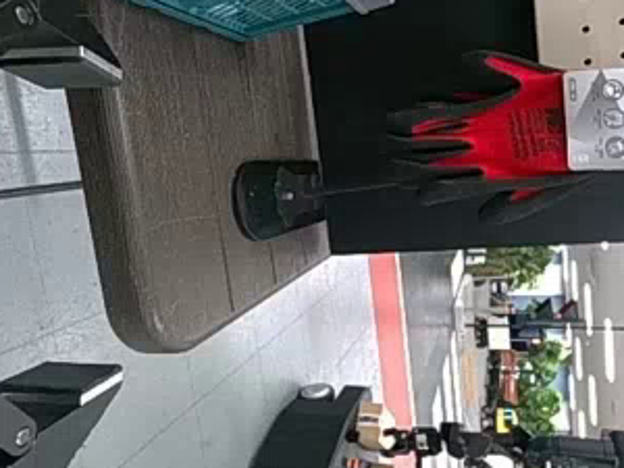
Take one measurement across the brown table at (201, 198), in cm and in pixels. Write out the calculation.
Physical size ≈ 25.0 cm
Endpoints: (182, 25), (216, 329)
Size in pixels = √((216 − 182)² + (329 − 25)²) = 306 px
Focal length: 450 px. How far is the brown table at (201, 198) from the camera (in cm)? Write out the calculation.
Depth = focal length × physical size / size in pixels = 450 × 25.0 / 306 = 36.8 cm
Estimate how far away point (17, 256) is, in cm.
96.6
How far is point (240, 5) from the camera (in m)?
0.359
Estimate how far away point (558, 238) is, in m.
0.486
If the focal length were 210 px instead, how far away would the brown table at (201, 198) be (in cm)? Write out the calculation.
Depth = focal length × physical size / size in pixels = 210 × 25.0 / 306 = 17.2 cm
